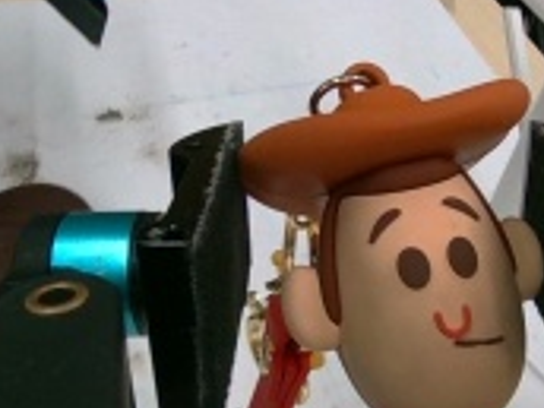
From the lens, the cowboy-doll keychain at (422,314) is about 91 mm away.
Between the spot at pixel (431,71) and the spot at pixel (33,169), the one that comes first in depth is the spot at pixel (33,169).
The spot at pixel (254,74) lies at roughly 490 mm from the camera.
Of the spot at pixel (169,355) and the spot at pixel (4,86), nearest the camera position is the spot at pixel (169,355).
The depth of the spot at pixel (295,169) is 100 mm.
